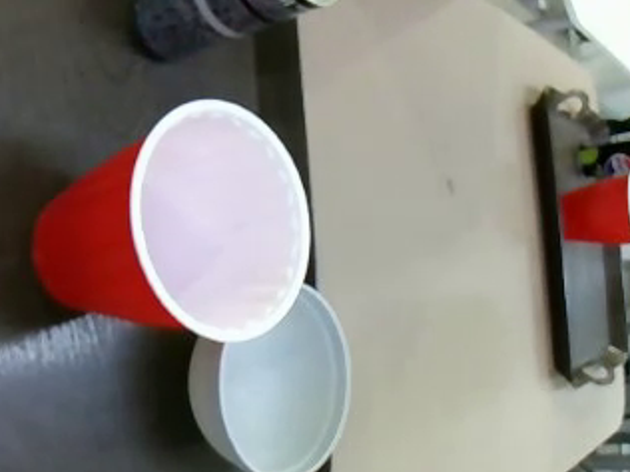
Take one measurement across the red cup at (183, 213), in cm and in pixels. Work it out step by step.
True size ≈ 11.3 cm
Opposite edges: (69, 188), (310, 241)
Size in pixels = sqrt((310 - 69)^2 + (241 - 188)^2) = 247 px
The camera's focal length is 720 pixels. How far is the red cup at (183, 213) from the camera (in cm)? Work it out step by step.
Depth = focal length * true size / size in pixels = 720 * 11.3 / 247 = 32.9 cm
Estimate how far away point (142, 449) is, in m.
0.400
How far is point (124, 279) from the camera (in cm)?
27.6
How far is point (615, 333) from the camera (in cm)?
106.6
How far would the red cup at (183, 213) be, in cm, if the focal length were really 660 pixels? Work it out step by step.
Depth = focal length * true size / size in pixels = 660 * 11.3 / 247 = 30.2 cm
